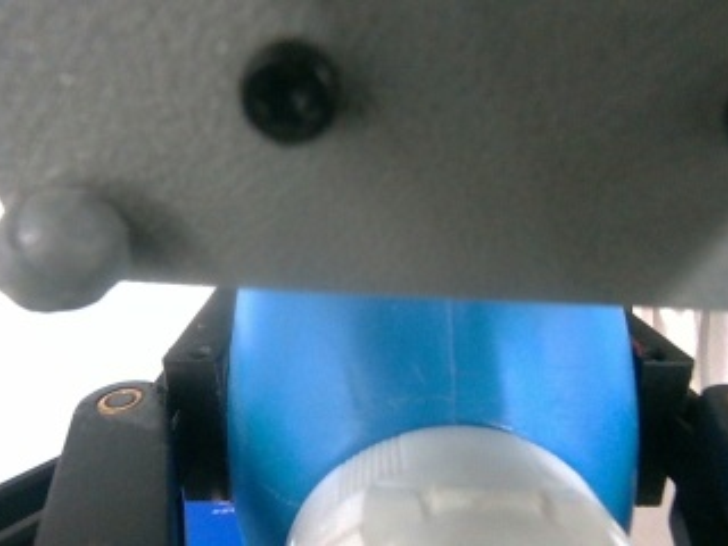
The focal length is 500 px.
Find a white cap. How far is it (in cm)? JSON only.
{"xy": [447, 485], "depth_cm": 5.2}
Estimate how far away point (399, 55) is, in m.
0.036
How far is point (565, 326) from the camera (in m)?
0.066
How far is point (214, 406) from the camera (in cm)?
7.5
